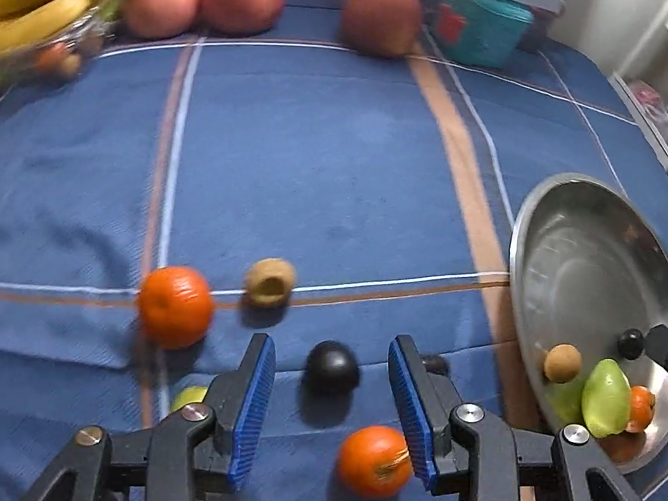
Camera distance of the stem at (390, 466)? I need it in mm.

About 136 millimeters from the camera.

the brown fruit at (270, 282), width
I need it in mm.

Around 26 millimeters, I'd say.

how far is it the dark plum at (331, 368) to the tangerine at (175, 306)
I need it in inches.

Just about 3.0 inches.

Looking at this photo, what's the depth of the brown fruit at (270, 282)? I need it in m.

Approximately 0.176 meters.

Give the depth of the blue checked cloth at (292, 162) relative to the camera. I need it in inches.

That's 9.0 inches.

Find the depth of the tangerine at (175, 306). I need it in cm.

Around 15.0 centimeters.

